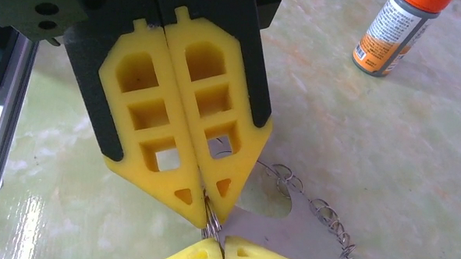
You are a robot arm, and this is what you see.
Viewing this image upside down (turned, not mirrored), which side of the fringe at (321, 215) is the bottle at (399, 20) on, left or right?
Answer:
left
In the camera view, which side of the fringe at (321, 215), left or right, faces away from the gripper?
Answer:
right
